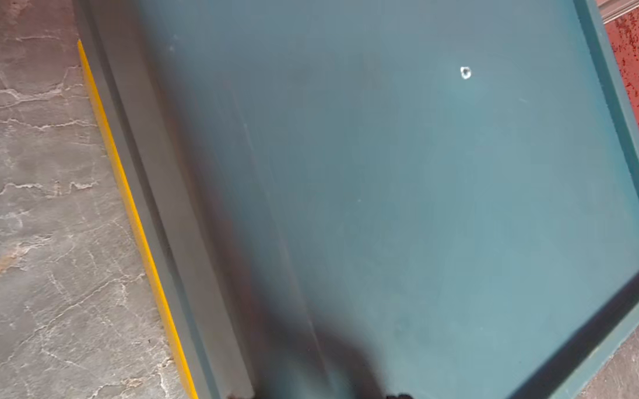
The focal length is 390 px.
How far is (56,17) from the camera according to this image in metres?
0.28

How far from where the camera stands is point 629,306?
14.9 cm

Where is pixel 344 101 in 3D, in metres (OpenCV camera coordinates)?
(0.007, -0.024, 0.104)

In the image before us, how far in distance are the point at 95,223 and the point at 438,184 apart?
24.5 cm

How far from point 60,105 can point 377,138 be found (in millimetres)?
258

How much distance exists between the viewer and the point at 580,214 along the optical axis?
14.6 cm

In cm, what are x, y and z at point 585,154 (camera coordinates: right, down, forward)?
(10.4, -1.7, 15.3)

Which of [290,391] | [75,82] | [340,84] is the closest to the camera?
[290,391]

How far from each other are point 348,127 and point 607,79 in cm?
13.1

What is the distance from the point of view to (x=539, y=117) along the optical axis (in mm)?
142

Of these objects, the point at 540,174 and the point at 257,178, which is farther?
the point at 540,174

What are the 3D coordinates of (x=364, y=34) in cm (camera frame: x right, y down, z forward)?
(1.3, -4.4, 11.0)

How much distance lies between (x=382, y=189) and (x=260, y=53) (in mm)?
45

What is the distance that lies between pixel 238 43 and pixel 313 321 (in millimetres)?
62

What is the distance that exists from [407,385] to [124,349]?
0.766 ft

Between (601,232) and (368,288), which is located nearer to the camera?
(368,288)

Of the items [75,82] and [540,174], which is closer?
[540,174]

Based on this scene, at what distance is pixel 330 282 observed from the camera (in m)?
0.09

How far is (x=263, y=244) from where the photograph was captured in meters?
0.08

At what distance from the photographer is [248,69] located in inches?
3.60

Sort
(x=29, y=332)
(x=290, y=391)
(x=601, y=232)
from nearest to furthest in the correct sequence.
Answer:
(x=290, y=391), (x=601, y=232), (x=29, y=332)

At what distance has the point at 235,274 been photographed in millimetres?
79

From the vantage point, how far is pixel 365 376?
0.09 metres
